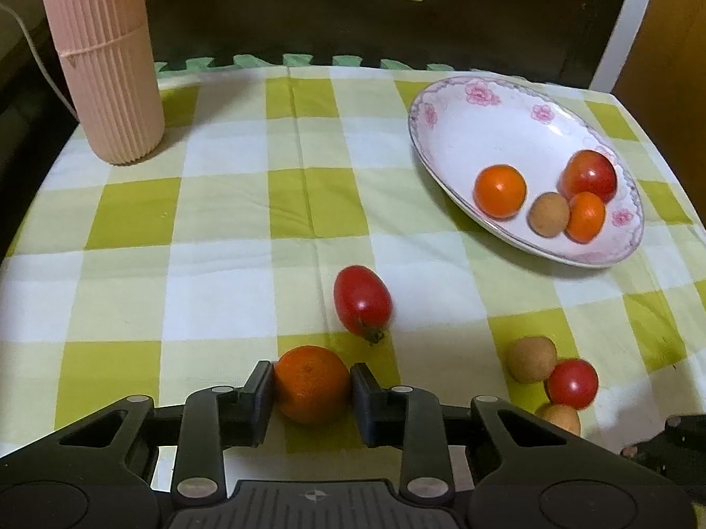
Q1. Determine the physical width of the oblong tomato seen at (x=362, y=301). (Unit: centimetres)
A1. Around 3.0 cm, I'd say.

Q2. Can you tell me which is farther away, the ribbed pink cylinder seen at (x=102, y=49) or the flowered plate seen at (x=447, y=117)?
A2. The flowered plate, by depth.

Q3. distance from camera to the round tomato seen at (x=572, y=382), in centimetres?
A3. Maybe 15.7 cm.

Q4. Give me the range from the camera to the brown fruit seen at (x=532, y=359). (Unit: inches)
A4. Approximately 6.5 in.

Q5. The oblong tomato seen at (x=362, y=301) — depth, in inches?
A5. It's about 6.8 in away.

